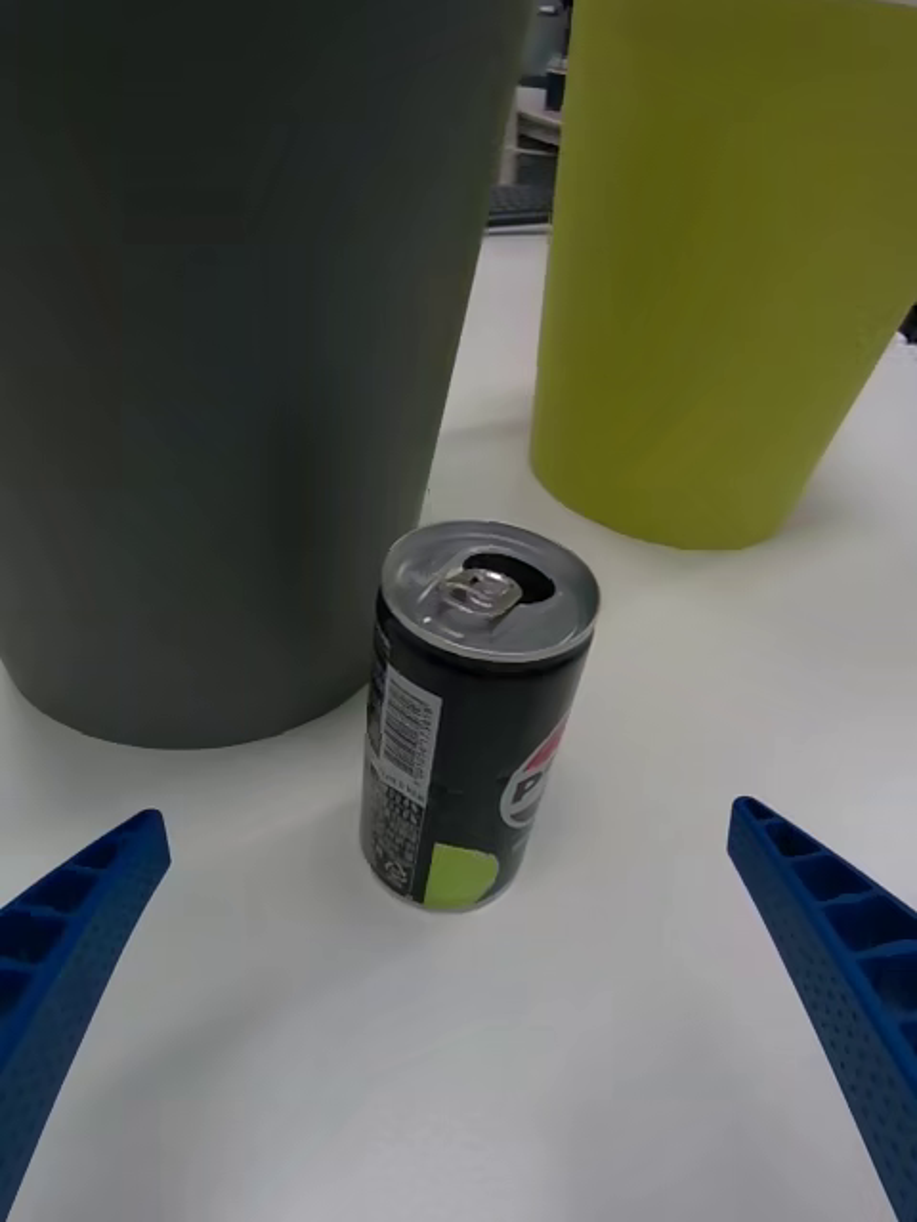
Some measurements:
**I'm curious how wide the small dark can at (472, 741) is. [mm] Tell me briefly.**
48 millimetres or so.

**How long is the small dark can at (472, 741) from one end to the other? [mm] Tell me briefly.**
114 millimetres or so.

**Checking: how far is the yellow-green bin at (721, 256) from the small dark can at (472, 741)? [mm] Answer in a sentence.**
That's roughly 236 millimetres.

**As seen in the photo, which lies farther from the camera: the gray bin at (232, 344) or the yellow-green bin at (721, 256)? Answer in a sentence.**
The yellow-green bin is further.

